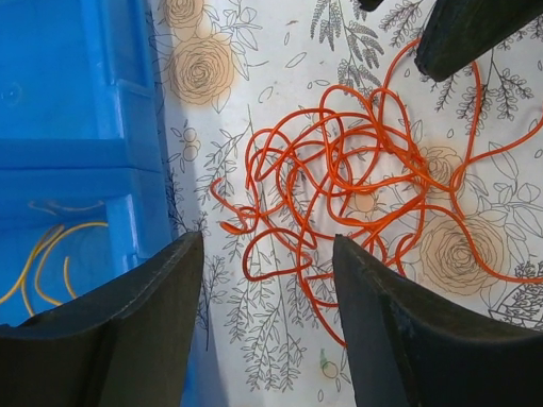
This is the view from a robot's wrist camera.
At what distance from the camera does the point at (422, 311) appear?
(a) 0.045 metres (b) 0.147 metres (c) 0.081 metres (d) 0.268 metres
(c) 0.081 metres

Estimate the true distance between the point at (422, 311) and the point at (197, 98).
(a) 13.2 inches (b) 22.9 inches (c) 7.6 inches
(c) 7.6 inches

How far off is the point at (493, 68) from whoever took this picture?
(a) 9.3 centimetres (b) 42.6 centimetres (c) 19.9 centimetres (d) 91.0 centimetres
(c) 19.9 centimetres

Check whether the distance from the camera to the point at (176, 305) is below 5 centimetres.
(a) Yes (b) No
(b) No

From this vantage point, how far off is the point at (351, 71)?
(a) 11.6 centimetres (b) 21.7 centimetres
(b) 21.7 centimetres

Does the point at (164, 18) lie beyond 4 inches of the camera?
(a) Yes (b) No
(a) Yes

